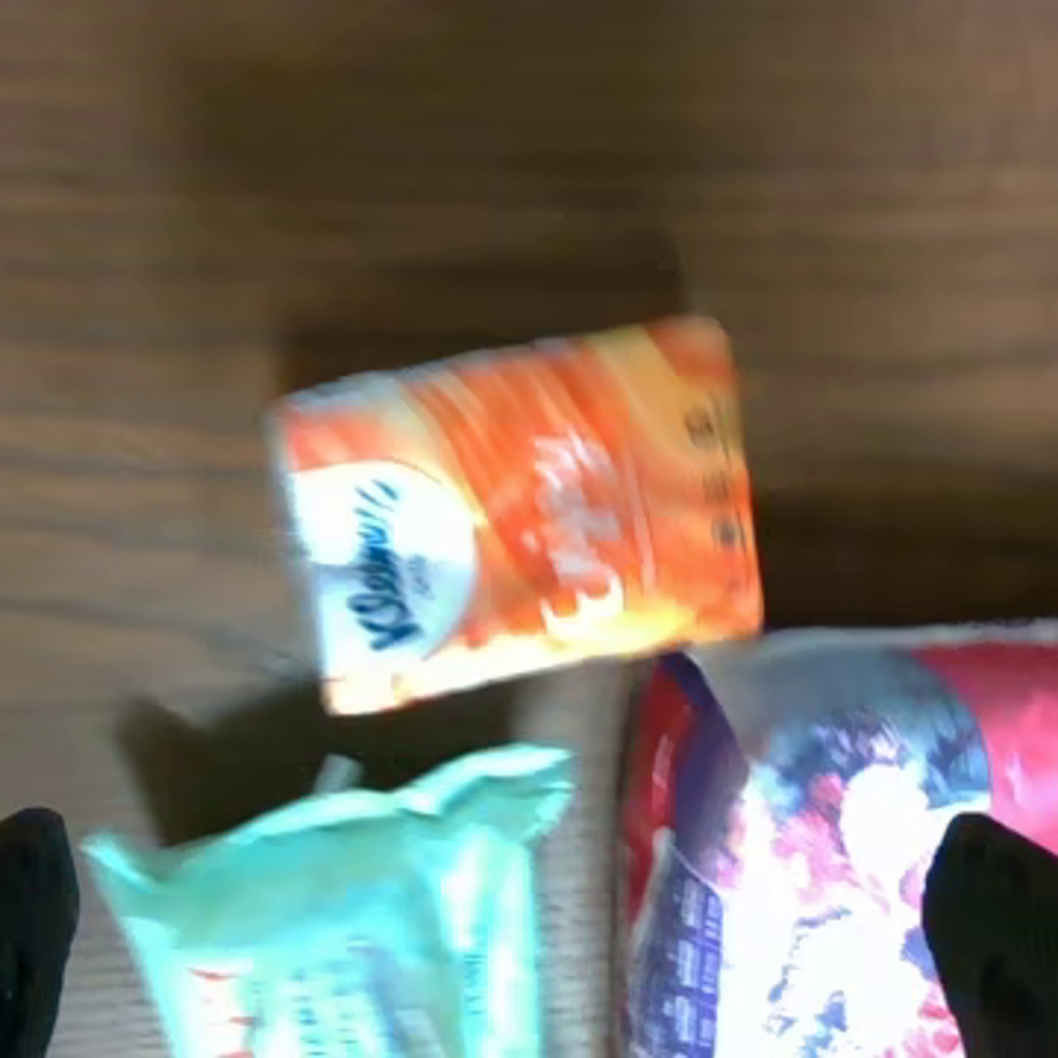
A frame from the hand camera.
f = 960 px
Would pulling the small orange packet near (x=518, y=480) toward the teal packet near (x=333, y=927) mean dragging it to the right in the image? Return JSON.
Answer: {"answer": "no"}
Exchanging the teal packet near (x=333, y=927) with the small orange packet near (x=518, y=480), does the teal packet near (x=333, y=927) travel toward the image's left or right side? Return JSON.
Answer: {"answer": "right"}
